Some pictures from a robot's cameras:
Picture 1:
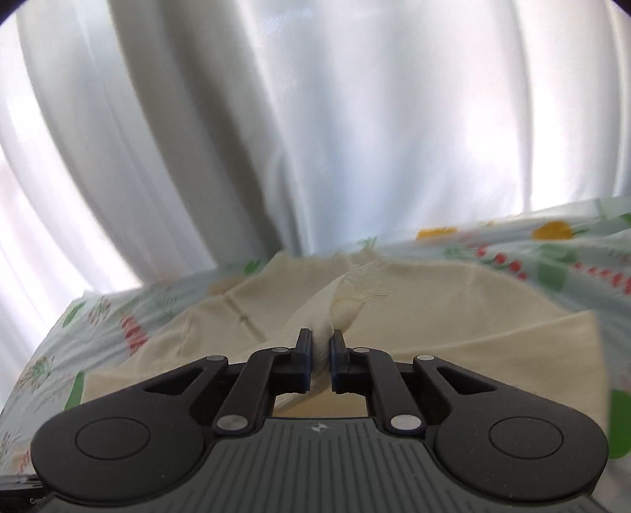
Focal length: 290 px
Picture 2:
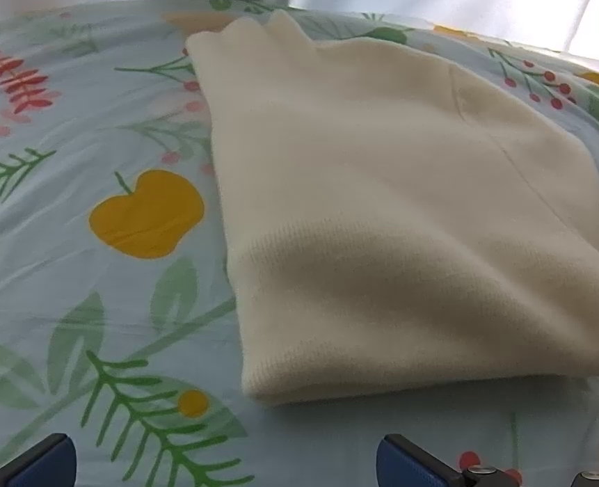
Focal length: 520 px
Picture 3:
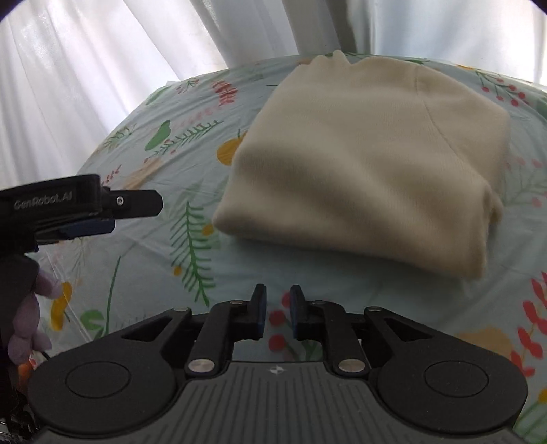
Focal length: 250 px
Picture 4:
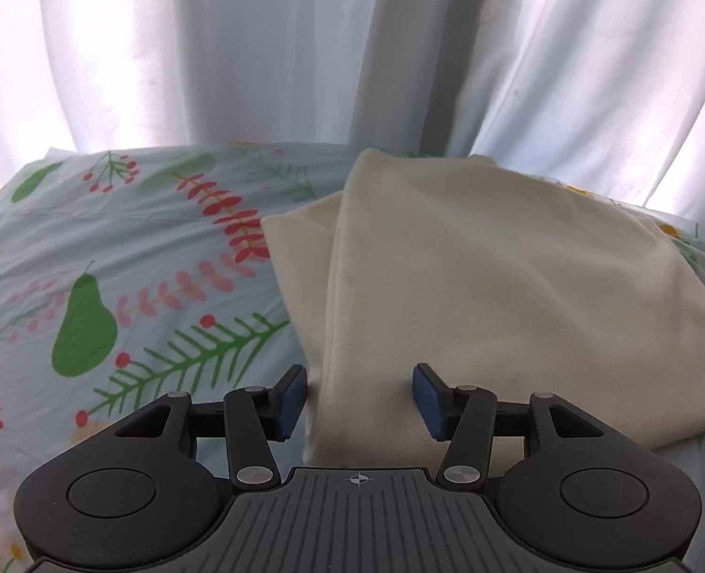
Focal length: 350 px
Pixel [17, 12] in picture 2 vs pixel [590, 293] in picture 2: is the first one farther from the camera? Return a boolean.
True

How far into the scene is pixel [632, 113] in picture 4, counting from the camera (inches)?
Approx. 12.0 inches.

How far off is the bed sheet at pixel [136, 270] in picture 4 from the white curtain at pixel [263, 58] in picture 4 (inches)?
Approx. 9.2 inches.

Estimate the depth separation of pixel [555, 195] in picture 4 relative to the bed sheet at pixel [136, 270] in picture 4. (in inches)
Approx. 2.1 inches.

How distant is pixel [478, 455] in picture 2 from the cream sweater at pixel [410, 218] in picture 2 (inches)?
Approx. 4.4 inches.

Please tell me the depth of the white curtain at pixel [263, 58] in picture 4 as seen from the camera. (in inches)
Approx. 11.3 inches.

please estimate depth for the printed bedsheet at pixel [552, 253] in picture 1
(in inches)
Approx. 9.3 inches.

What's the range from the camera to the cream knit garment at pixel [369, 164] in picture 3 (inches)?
Approx. 5.8 inches.

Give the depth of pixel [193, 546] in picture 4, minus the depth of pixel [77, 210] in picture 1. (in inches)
-14.2 inches.

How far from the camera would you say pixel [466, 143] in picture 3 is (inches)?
Approx. 5.1 inches.

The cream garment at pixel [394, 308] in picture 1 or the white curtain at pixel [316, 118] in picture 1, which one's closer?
The cream garment.

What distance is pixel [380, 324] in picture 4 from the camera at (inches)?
Approx. 6.4 inches.

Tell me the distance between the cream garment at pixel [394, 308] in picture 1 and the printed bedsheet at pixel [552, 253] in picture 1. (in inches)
Approx. 7.2 inches.

